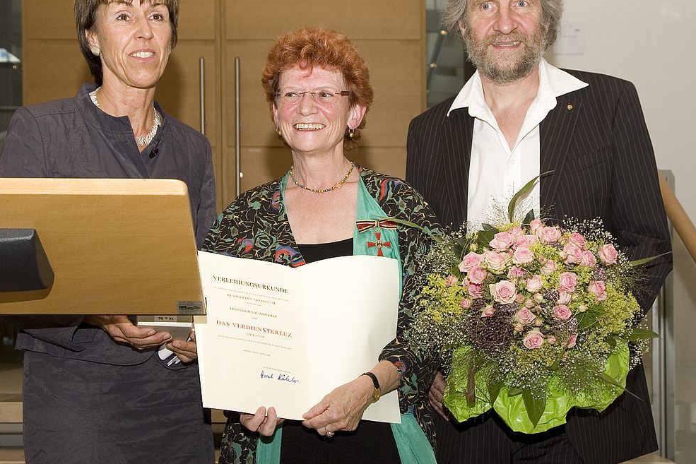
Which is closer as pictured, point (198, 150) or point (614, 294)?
point (614, 294)

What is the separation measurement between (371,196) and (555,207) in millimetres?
507

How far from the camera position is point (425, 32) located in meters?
5.59

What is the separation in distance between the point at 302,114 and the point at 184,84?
140 inches

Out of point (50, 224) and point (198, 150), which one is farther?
point (198, 150)

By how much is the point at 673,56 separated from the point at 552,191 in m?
3.48

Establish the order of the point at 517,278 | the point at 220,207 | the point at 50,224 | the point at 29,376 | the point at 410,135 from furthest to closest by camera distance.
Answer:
the point at 220,207 → the point at 410,135 → the point at 29,376 → the point at 517,278 → the point at 50,224

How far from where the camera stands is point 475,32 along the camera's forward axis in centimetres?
243

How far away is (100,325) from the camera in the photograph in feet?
6.67

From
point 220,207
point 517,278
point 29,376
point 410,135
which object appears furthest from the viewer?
point 220,207

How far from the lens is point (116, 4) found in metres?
2.22

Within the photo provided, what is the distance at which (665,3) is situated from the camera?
17.1 feet

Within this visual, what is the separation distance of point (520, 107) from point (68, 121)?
4.23 ft

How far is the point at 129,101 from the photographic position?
7.49ft

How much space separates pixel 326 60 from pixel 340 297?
701mm

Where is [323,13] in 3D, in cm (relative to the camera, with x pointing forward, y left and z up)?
(556, 17, 150)

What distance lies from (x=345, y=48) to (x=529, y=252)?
2.63 ft

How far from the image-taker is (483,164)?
93.2 inches

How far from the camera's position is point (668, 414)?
12.9 feet

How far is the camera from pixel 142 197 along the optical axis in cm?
116

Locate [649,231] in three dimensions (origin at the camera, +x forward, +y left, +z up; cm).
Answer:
(218, -80, 0)

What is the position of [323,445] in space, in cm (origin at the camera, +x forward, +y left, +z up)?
(202, 6, -53)
